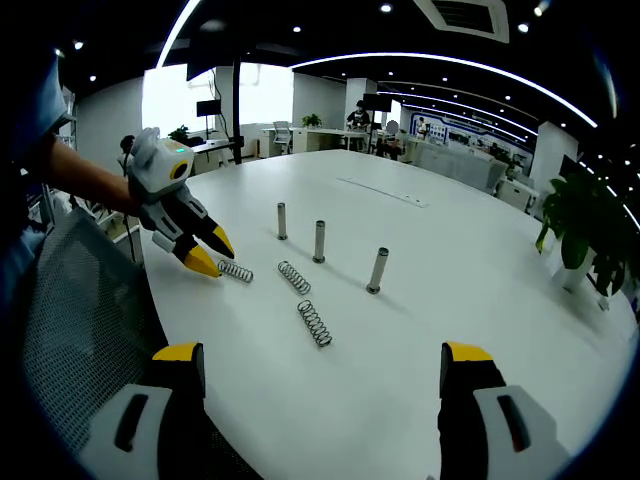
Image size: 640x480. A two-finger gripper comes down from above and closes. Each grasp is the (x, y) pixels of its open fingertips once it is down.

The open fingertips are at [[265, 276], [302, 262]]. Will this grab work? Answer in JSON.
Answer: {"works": true}

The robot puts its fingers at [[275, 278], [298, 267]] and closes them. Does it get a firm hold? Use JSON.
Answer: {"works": true}

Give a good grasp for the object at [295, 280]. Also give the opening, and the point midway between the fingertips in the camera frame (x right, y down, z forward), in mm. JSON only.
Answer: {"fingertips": [[281, 286], [308, 276]], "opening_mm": 37, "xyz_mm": [-34, 40, 250]}

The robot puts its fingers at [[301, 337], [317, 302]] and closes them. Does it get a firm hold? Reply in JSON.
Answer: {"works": false, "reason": "slips"}

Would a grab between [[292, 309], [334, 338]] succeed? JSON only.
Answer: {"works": false, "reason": "slips"}

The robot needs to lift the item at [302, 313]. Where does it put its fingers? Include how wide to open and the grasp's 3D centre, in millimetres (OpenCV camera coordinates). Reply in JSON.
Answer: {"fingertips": [[296, 329], [328, 318]], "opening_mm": 35, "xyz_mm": [-11, 76, 201]}

